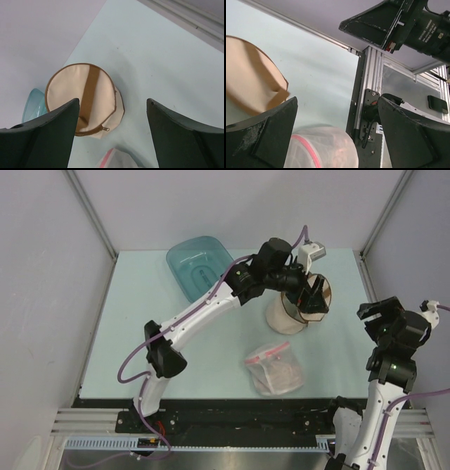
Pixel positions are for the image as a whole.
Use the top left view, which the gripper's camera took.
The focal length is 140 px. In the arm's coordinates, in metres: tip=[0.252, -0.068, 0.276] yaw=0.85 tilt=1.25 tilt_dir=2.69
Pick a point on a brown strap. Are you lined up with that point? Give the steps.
Brown strap: pixel (89, 91)
Going straight down, the gripper lands at: (180, 111)
Error right in the image ≈ -0.176 m
Error up in the image ≈ 0.054 m
Image right, in the arm's axes = (cos(yaw), sin(yaw)) = (cos(0.85), sin(0.85)) = (0.660, 0.751)
Image up, in the arm's axes = (-sin(yaw), cos(yaw)) = (-0.751, 0.660)
Move = error right * image right + error up * image up = -0.176 * (0.660, 0.751) + 0.054 * (-0.751, 0.660) = (-0.157, -0.097) m
Target = tip + move = (0.252, -0.068) + (-0.157, -0.097) = (0.095, -0.165) m
Distance to move = sqrt((-0.157)^2 + (-0.097)^2) = 0.185 m
Lined up (within 0.02 m)? 0.185 >= 0.02, so no
